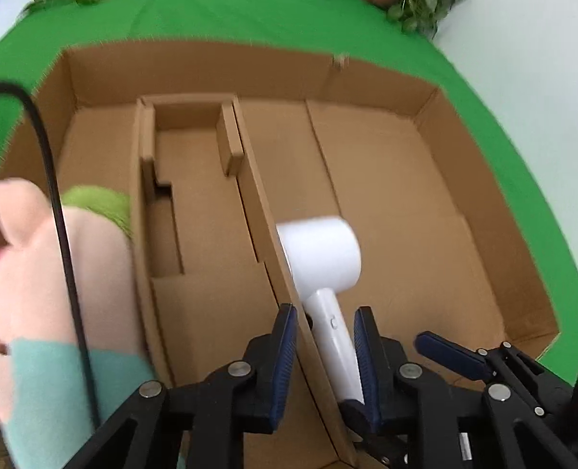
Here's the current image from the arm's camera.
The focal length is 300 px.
Depth reading at the point at (350,148)? Approx. 0.311 metres
Which sits further from the lens, the point at (470,53) or the point at (411,92)? The point at (470,53)
So how far away from us is the point at (523,80) in this picture? Approx. 0.476 metres
From the camera, how far is the point at (560,360)? Approx. 0.281 metres
